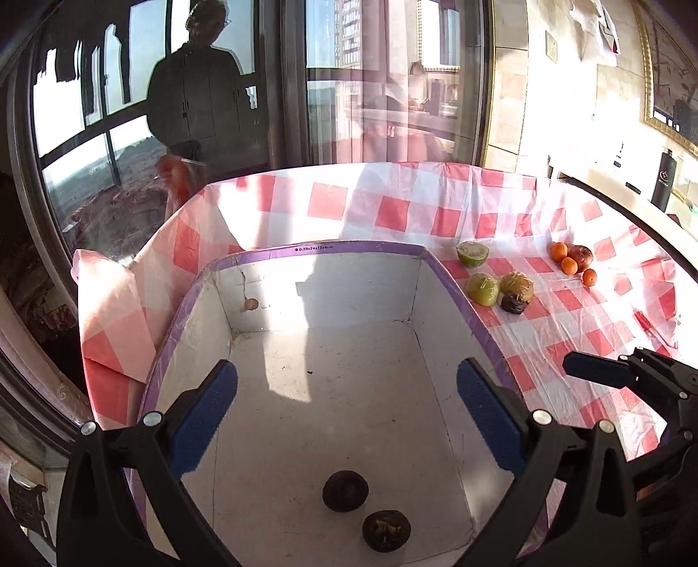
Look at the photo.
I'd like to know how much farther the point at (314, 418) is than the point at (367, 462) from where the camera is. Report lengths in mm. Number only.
38
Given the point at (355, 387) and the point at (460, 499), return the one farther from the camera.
point at (355, 387)
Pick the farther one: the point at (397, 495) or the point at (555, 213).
point at (555, 213)
